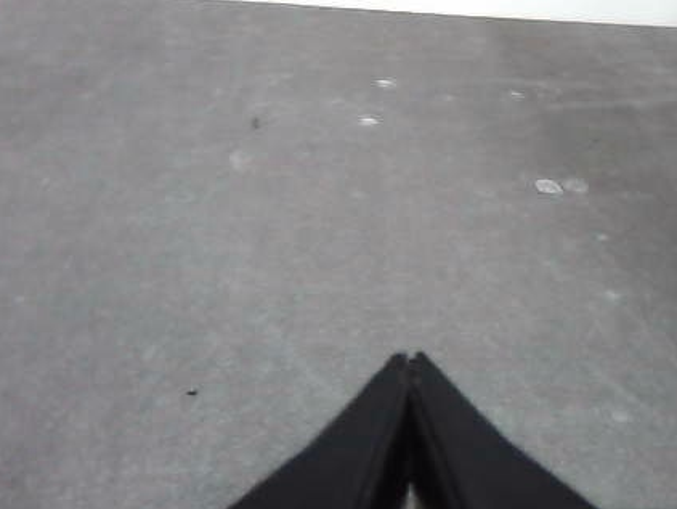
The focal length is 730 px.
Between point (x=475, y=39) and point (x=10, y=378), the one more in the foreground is point (x=10, y=378).
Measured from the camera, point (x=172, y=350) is 0.310 m away.
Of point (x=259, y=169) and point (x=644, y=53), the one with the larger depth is point (x=644, y=53).
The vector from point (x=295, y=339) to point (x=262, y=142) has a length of 0.188 m.
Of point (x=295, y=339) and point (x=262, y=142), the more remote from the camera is point (x=262, y=142).
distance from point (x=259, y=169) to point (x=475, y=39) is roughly 0.310 m
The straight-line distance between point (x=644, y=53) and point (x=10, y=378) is 0.576 m.
